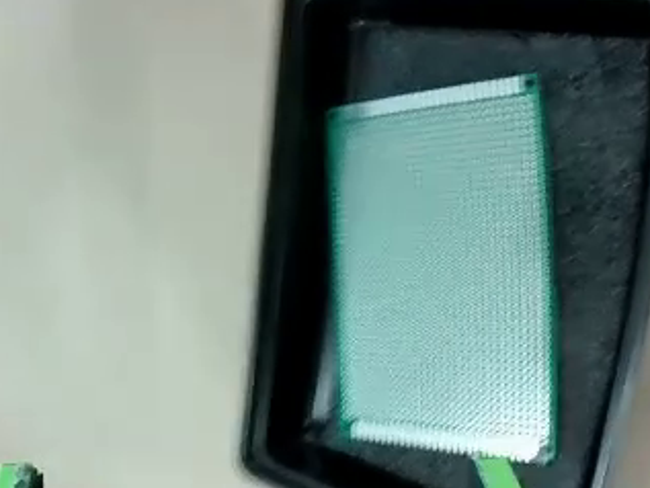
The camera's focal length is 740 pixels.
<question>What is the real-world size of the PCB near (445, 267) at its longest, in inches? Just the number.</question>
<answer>4.8</answer>
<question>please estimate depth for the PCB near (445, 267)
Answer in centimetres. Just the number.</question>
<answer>23.8</answer>
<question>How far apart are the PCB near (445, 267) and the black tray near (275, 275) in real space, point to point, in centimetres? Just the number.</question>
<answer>6.0</answer>
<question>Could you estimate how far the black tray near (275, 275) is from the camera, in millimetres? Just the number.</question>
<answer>260</answer>
